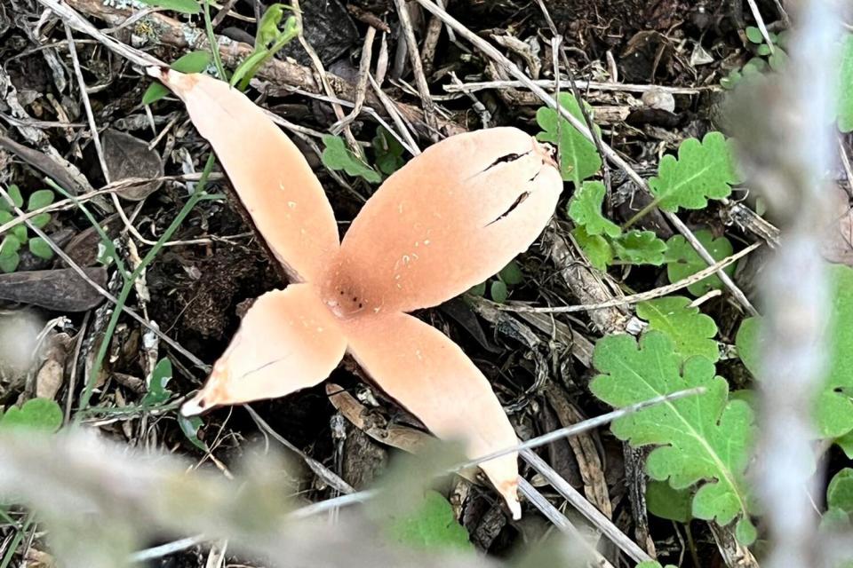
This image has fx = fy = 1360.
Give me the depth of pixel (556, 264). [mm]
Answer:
244 mm.
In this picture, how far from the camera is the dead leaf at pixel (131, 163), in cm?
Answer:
24.6 cm.
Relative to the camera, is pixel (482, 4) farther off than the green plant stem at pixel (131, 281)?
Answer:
Yep.
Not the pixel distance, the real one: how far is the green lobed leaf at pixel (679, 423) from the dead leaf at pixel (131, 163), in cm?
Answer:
10.7 cm.
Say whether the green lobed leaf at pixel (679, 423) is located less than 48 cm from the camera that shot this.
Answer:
Yep.
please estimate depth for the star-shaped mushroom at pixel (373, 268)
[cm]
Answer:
21.5 cm.
